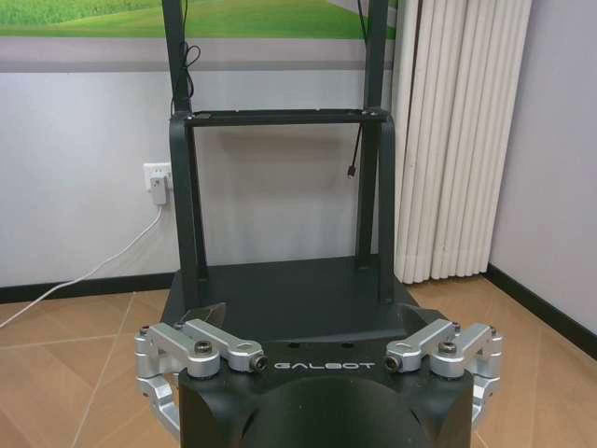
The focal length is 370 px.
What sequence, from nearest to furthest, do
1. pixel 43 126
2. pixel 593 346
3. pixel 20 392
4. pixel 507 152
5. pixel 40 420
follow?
pixel 40 420 < pixel 20 392 < pixel 593 346 < pixel 43 126 < pixel 507 152

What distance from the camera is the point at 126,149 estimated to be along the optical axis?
3.528 feet

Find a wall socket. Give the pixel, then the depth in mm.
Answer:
[156, 169], 1106 mm

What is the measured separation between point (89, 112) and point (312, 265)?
0.808m

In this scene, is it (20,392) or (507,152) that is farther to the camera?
(507,152)

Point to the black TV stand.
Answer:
(281, 290)

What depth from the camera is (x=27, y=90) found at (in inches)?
38.37

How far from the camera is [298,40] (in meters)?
1.051

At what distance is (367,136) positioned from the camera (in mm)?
1055

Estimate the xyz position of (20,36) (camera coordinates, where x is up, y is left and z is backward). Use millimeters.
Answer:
(488, 696, -929)

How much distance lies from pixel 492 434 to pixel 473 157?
76.2cm

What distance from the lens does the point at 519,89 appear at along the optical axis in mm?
1099

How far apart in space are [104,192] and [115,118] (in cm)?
23.0

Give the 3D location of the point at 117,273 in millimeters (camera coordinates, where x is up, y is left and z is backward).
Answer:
(-157, 588, -1218)

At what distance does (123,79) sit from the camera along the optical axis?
3.303 ft

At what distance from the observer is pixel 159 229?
1.184 meters

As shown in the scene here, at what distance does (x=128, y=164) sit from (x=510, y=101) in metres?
1.163

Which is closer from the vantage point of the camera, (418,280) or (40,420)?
(40,420)

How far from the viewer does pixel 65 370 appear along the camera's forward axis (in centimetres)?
90.6
